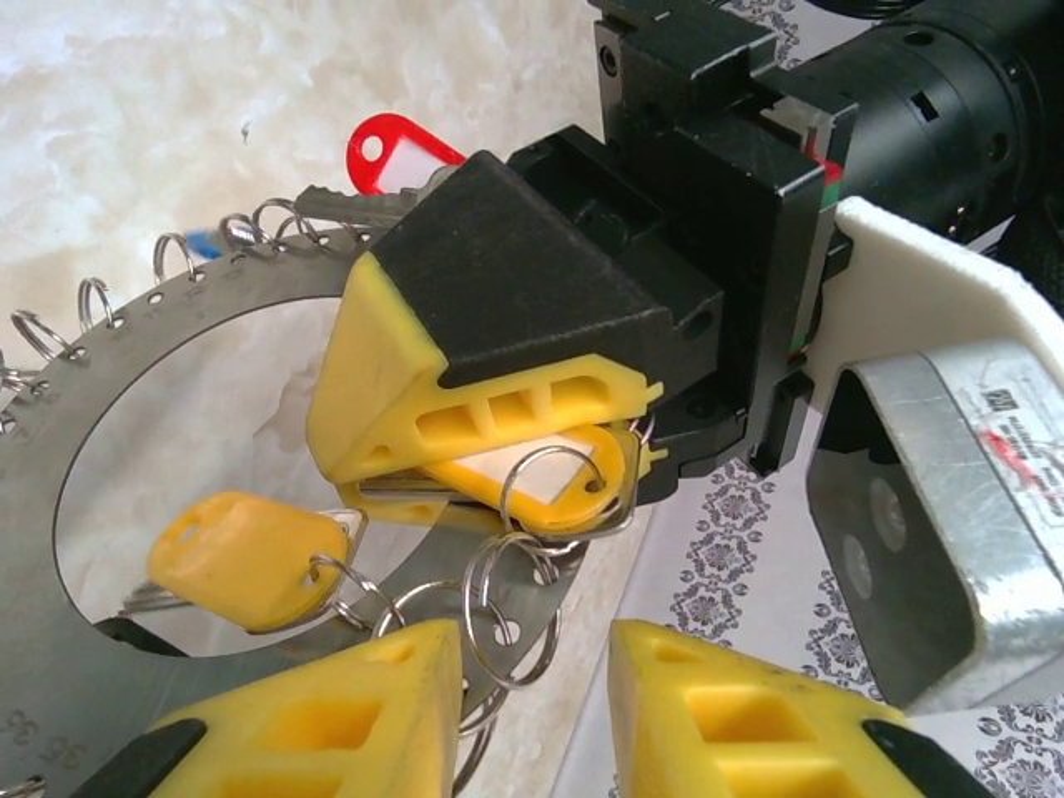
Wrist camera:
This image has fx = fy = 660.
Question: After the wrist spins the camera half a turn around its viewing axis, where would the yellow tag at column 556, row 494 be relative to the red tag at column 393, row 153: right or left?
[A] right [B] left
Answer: B

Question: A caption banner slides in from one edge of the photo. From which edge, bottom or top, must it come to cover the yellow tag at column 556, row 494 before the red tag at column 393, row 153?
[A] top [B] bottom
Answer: B

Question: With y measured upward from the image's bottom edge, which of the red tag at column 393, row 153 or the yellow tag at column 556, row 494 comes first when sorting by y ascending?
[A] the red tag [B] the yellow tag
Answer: B

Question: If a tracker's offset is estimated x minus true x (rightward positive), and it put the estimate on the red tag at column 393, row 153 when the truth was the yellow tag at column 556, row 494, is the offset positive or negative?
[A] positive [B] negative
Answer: B

